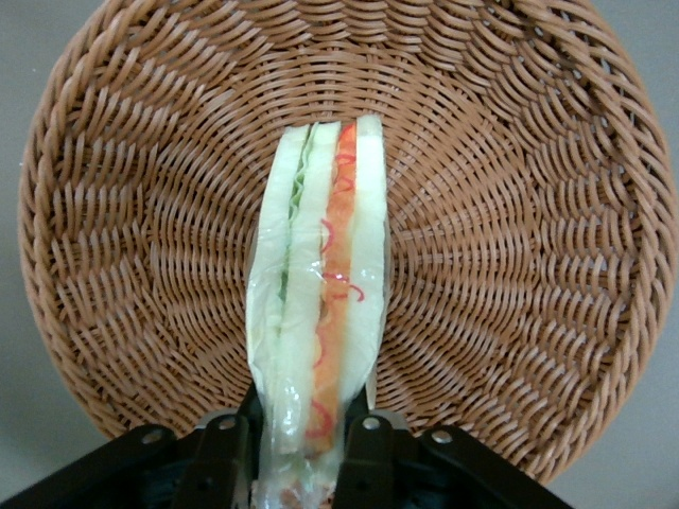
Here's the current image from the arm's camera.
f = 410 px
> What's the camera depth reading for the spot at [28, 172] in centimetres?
18.4 cm
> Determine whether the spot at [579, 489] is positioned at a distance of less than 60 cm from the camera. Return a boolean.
True
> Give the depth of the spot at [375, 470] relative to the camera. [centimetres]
9.0 cm
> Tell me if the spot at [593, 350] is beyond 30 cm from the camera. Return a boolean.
False
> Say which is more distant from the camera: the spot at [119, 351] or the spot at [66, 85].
The spot at [119, 351]
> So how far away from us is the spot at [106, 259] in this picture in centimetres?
21.8 cm
